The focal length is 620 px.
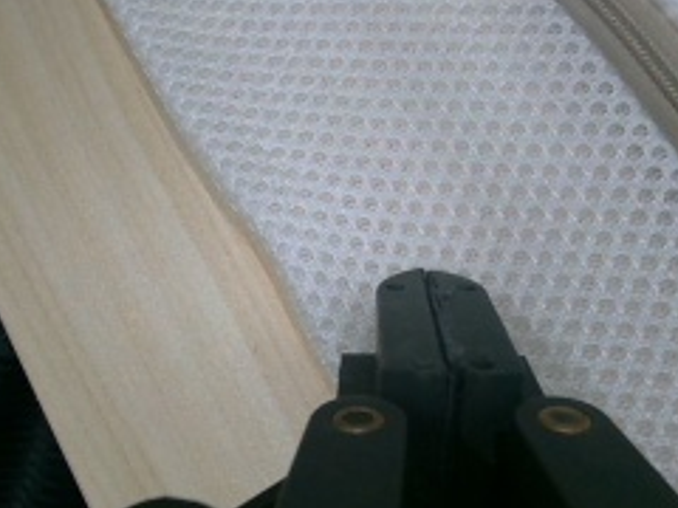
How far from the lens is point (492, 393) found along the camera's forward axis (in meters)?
0.07

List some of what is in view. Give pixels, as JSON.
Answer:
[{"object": "mesh", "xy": [481, 117]}]

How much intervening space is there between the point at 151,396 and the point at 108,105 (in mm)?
64

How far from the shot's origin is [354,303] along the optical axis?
0.12 metres

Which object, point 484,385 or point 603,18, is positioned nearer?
point 484,385

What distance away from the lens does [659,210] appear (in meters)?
0.11

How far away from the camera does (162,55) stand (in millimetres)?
138

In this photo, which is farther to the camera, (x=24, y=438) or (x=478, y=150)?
(x=24, y=438)

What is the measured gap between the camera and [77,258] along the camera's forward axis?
13.2 centimetres

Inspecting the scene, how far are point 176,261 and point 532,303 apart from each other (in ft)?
0.23

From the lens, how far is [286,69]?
12.9 cm

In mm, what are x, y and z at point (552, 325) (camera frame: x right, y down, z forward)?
(38, 13, 107)

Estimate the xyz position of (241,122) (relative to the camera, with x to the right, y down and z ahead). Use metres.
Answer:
(-0.020, -0.027, 0.130)

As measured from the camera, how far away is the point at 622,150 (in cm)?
11.0

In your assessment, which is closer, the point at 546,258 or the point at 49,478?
the point at 546,258

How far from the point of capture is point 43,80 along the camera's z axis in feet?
0.47

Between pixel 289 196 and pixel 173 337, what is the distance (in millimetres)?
36

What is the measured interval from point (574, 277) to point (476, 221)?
0.81 inches
